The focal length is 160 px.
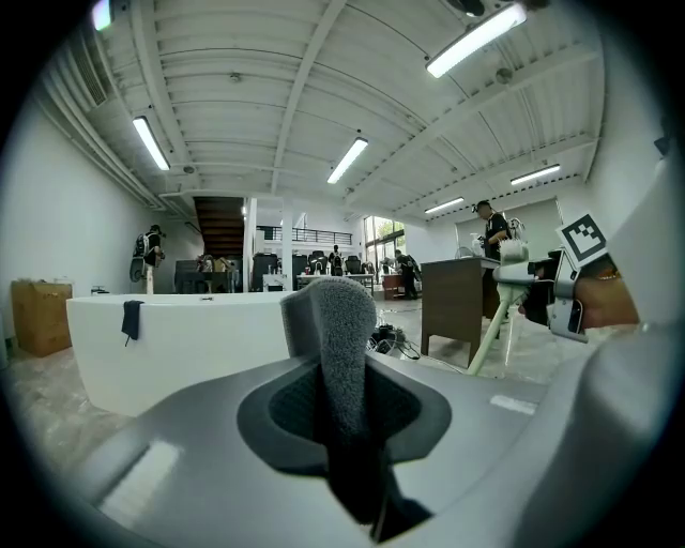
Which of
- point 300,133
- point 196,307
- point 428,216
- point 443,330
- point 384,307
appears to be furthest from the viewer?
point 428,216

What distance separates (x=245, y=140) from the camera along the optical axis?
71.42 inches

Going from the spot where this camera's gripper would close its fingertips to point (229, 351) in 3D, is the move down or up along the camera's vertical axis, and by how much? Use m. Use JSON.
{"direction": "down", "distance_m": 0.266}

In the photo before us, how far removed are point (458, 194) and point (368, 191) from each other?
2.499 meters

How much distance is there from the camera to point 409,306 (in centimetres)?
331.3

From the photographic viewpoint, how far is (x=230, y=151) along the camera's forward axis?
6.334 ft

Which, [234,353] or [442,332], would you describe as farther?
[442,332]

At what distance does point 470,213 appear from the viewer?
13.483ft

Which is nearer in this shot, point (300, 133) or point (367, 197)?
point (300, 133)

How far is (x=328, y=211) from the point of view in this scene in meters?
5.318

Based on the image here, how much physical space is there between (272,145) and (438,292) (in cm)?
297.9

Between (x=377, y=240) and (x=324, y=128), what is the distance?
13.020 feet

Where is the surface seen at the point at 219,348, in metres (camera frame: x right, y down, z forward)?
(-0.492, 0.304, 0.523)

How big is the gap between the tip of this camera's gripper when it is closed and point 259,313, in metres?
0.600

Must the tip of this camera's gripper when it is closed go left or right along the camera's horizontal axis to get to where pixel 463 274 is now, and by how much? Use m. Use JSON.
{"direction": "right", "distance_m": 0.802}

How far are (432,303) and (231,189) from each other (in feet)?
12.840

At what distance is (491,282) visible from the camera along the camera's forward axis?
48.11 inches

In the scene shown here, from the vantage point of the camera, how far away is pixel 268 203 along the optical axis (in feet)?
13.428

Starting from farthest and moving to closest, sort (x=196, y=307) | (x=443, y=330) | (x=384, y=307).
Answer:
(x=384, y=307)
(x=443, y=330)
(x=196, y=307)

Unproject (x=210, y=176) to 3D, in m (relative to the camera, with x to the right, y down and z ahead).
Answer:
(-2.582, -1.900, 2.344)

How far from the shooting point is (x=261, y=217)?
4.305 metres

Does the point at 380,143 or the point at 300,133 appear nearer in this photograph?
the point at 300,133

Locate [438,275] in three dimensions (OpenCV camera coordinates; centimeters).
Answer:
(70.8, 1.9, 109.3)

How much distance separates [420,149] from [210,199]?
14.928ft

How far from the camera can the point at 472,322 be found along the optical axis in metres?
0.858

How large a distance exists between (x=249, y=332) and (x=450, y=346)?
5.249 ft

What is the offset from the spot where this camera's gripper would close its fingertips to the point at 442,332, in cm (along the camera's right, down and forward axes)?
(72.6, 38.3, 92.7)
